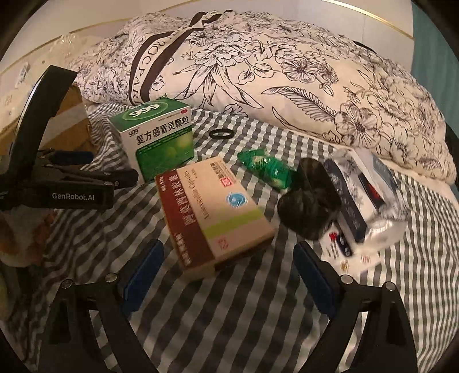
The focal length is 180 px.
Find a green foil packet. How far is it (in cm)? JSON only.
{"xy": [267, 166], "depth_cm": 18.8}
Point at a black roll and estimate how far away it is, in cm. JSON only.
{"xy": [313, 198], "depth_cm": 14.2}
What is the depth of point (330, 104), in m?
0.250
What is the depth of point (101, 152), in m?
0.253
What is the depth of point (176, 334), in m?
0.093
